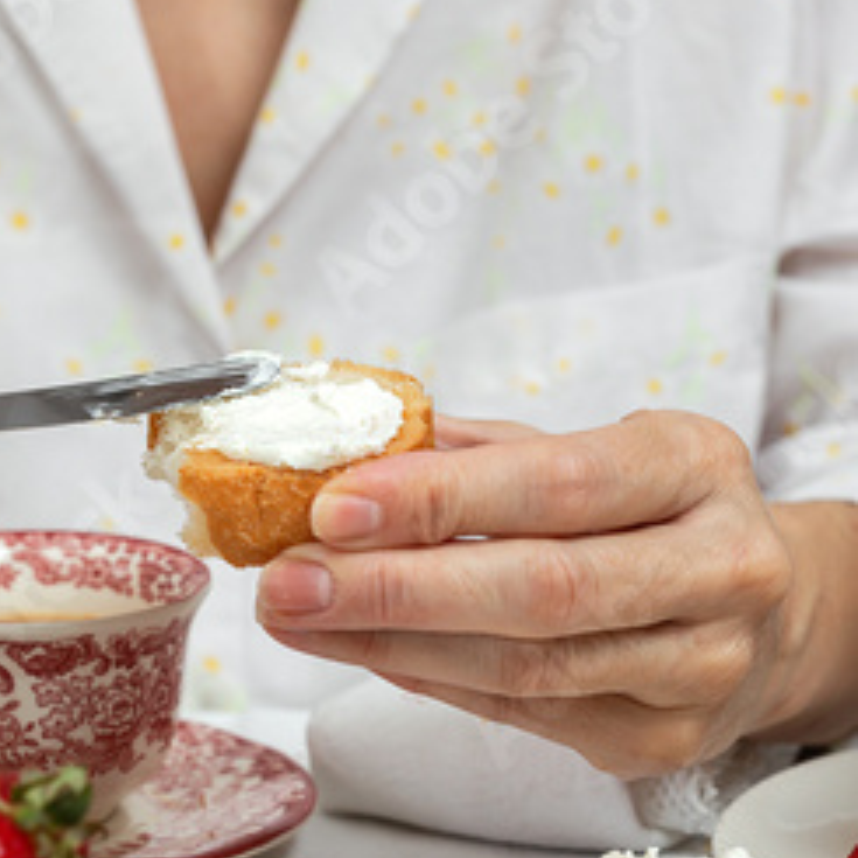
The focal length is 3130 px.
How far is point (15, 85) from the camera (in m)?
1.058
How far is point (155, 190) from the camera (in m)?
1.038
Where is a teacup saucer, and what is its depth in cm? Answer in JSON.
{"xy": [152, 821], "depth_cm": 80.5}
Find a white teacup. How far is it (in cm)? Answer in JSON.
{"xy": [8, 656], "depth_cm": 76.2}
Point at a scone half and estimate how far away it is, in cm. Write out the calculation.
Pixel: (267, 488)
Edges: (187, 509), (432, 407)
Span in pixels = √((432 − 187)² + (509 − 407)²) = 265 px
Actual span ≈ 6.4 cm
Distance from the camera = focal length × actual span / span in pixels = 3130 × 6.4 / 265 = 75.6 cm
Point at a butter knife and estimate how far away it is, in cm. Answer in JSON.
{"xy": [40, 404], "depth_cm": 76.1}
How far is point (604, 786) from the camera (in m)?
0.809
